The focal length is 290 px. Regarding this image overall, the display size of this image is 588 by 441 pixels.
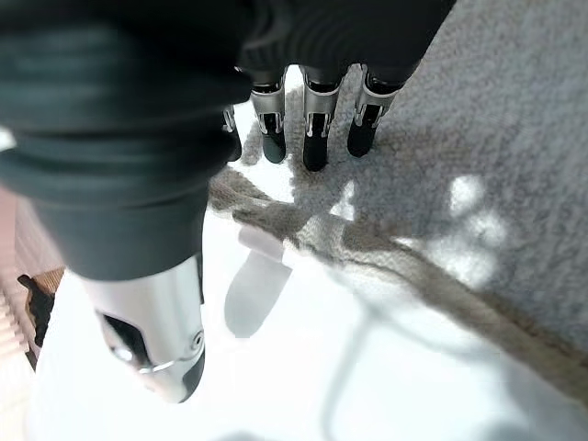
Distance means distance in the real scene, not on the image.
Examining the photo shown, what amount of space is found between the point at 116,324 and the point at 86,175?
0.054 m

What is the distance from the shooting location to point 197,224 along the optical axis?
0.090m

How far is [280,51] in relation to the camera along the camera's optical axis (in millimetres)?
75

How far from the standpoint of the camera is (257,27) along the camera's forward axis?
0.067m

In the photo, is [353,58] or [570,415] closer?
[353,58]

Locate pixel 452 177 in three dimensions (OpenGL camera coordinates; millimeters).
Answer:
(107, 35, -180)

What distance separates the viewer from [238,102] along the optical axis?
0.074m

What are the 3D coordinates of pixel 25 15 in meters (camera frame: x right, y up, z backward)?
(-0.044, 0.038, -0.049)

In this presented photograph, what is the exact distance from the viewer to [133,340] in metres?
0.100

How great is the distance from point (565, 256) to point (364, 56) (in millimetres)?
174

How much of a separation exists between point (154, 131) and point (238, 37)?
0.090 feet

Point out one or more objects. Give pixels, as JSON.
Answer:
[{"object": "white bedding", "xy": [367, 368]}]

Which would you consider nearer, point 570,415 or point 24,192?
point 24,192

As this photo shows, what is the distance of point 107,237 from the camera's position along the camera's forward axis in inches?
3.02

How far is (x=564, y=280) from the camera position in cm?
16.3

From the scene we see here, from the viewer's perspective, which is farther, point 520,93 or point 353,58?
point 520,93

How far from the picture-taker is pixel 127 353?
0.103 meters

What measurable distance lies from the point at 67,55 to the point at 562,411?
258mm
